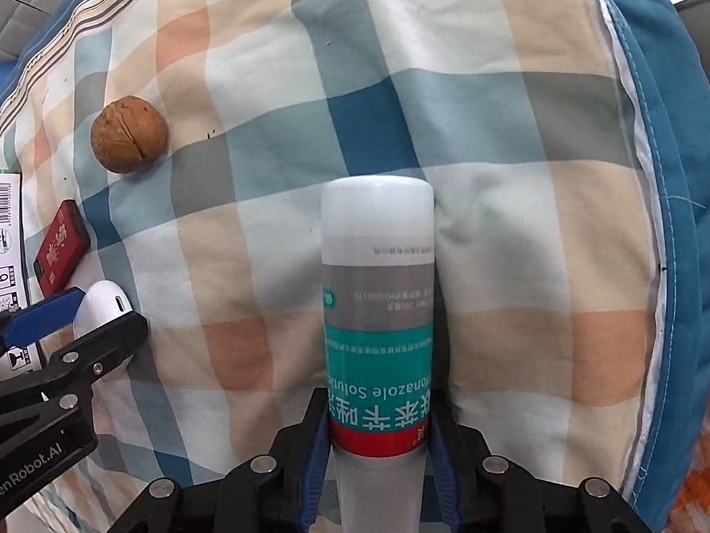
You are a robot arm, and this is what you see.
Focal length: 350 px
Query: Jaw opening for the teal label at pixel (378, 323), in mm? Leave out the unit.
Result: 29
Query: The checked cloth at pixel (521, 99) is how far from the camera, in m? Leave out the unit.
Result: 0.077
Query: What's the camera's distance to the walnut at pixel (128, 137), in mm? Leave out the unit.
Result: 96
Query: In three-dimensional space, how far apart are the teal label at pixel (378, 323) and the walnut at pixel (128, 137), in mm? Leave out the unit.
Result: 121
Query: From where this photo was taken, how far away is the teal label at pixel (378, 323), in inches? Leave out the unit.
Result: 3.4
